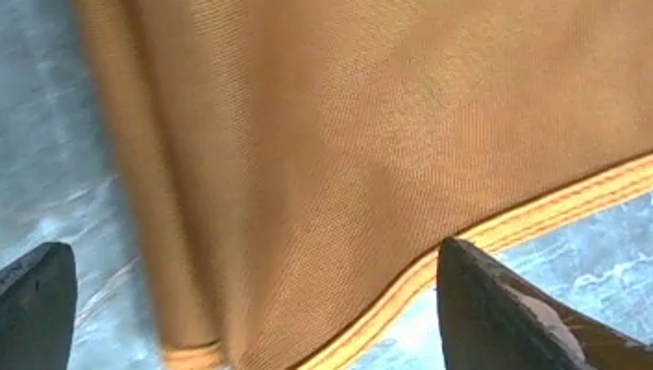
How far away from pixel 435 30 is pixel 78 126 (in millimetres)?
80

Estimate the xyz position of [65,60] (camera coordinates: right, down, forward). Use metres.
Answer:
(-0.049, -0.023, 0.147)

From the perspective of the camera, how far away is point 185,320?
17.6 centimetres

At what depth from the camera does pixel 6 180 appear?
0.151m

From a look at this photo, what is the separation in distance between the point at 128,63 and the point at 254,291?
59 millimetres

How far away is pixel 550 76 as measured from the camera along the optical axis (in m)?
0.202

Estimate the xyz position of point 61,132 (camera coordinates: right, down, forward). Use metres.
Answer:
(-0.052, -0.010, 0.152)

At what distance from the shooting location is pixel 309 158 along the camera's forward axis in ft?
0.585

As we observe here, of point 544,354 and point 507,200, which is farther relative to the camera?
point 507,200

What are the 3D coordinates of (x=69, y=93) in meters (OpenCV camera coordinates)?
(-0.050, -0.018, 0.150)

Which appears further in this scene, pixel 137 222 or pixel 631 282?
pixel 631 282

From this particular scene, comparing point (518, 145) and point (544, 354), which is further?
point (518, 145)

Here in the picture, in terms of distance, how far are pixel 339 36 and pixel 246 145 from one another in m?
0.030

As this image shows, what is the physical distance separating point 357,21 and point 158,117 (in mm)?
47

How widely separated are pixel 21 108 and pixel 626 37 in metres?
0.148

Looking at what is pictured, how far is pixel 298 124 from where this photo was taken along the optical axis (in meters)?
0.173

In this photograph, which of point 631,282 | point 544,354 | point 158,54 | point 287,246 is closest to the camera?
point 544,354

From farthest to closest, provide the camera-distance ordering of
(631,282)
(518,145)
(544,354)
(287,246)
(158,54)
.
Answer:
(631,282) > (518,145) > (287,246) > (158,54) > (544,354)

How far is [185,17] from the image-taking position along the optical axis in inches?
5.93

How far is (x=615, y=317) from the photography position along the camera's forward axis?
0.260m

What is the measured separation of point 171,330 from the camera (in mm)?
177

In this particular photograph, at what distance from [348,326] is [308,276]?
0.020 m

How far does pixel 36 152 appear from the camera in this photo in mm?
152
